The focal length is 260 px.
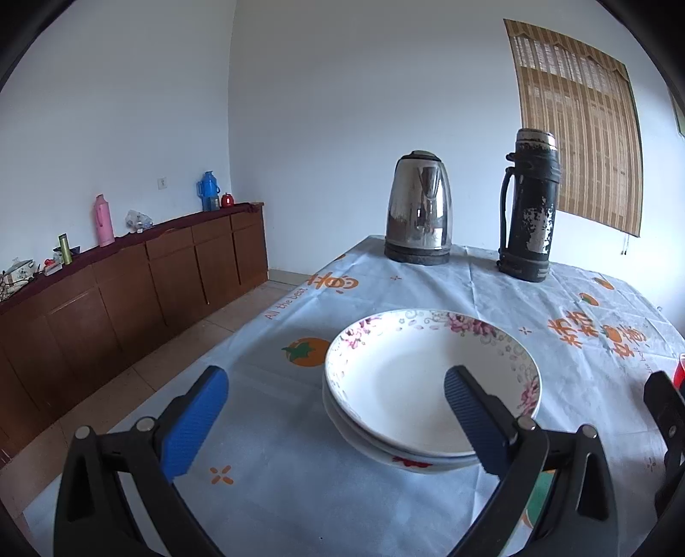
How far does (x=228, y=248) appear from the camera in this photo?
2039 millimetres

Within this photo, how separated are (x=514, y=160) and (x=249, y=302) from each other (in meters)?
2.144

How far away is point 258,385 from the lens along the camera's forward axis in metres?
0.233

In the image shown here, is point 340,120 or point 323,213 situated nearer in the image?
point 340,120

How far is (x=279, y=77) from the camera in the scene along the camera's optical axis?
5.552 feet

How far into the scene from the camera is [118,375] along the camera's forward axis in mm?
1252

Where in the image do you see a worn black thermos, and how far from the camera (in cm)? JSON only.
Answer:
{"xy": [529, 206], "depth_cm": 40.8}

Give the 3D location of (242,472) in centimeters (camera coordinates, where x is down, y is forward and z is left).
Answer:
(12.9, 14.8, 6.6)

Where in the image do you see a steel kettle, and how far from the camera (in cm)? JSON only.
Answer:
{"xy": [418, 210], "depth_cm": 51.7}

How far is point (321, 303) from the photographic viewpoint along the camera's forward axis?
15.22 inches

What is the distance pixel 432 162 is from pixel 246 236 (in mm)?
2010

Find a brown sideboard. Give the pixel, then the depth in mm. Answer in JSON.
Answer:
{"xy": [129, 279], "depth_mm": 1277}

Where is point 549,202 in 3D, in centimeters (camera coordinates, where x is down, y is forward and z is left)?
(-18.7, 37.9, -44.2)

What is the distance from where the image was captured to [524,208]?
0.419 metres

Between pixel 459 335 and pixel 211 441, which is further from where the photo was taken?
pixel 459 335

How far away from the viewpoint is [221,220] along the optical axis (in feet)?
6.220

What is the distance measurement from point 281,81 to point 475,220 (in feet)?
6.485

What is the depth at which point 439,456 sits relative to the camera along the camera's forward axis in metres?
0.112
